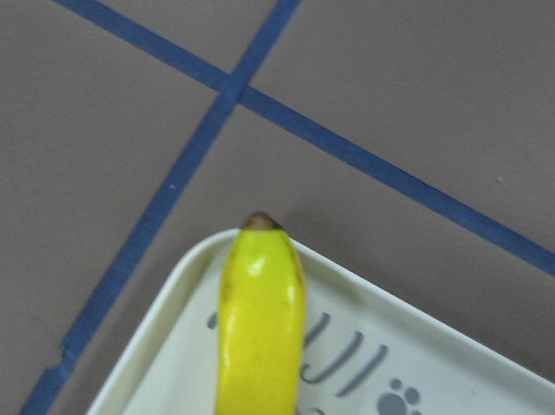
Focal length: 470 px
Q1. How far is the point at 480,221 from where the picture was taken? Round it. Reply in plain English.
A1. 24cm or so.

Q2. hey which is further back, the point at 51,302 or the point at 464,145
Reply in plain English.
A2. The point at 464,145 is further.

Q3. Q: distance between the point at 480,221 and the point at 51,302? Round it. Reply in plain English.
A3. About 21cm, straight-line.

